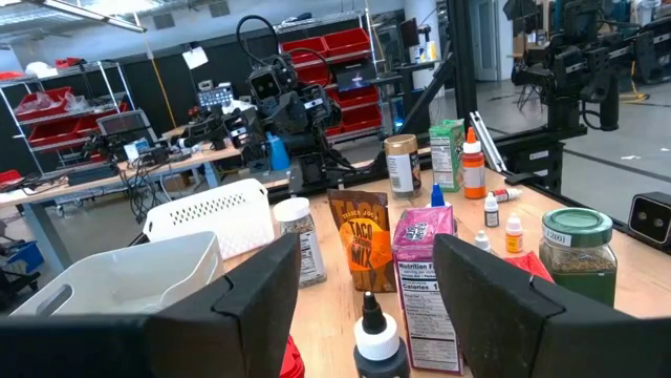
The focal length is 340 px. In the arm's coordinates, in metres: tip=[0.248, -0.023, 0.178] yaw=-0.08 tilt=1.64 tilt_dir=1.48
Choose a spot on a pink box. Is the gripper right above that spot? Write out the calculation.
Pink box: pixel (427, 222)
Where the gripper would land: below the image
Offset right in the image ~ 0.054 m
Offset up in the image ~ 0.168 m
Image right, in the arm's axes = (cos(yaw), sin(yaw)) = (cos(-0.08), sin(-0.08)) = (0.997, -0.080)
Image up, in the arm's axes = (-sin(yaw), cos(yaw)) = (0.080, 0.997)
Move = offset right * image right + offset up * image up = 0.054 * (0.997, -0.080) + 0.168 * (0.080, 0.997) = (0.067, 0.163) m
Target = tip + move = (0.248, -0.023) + (0.067, 0.163) = (0.315, 0.140) m
Distance to move = sqrt(0.067**2 + 0.163**2) = 0.176 m
Lined up (within 0.02 m)? 0.176 >= 0.02, so no
